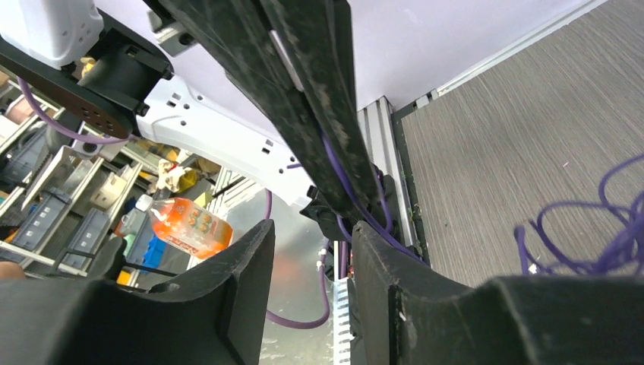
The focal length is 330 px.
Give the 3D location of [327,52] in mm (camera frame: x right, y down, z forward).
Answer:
(2, -31, 75)

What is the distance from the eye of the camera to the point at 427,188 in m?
0.455

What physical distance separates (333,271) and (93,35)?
397 mm

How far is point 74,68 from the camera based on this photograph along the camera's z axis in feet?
0.971

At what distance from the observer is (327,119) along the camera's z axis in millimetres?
81

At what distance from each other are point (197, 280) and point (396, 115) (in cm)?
58.8

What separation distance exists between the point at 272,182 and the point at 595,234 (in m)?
0.311

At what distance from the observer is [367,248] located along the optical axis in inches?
4.21

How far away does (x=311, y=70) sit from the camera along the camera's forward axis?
0.249ft

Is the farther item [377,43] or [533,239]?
[377,43]

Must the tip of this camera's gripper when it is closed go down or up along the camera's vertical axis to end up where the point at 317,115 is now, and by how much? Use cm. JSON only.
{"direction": "up", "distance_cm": 3.6}

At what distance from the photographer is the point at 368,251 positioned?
0.104 meters

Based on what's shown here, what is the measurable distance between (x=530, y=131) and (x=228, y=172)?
2.541 feet

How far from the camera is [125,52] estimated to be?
0.321 metres

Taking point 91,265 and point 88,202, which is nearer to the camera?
point 91,265

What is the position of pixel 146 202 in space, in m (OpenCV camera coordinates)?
(-0.337, 0.032, 0.644)

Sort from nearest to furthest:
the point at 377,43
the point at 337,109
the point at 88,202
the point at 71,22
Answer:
the point at 337,109 < the point at 71,22 < the point at 377,43 < the point at 88,202

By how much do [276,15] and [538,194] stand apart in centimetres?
37.4

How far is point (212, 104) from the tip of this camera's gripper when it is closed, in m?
0.247

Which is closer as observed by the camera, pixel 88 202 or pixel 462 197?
pixel 462 197

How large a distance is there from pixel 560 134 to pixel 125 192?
4.031m

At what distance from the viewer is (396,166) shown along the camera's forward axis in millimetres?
517

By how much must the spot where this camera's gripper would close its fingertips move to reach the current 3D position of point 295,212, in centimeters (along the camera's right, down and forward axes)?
(-4.0, 3.2, 48.6)

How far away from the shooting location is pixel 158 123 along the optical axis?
1.052 feet

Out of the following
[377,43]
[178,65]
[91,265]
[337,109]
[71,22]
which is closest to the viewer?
[337,109]

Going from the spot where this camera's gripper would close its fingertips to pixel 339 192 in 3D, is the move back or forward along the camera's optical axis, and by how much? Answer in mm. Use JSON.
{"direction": "back", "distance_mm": 58}

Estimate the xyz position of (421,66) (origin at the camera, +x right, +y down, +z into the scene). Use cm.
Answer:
(19.1, -22.0, 60.0)
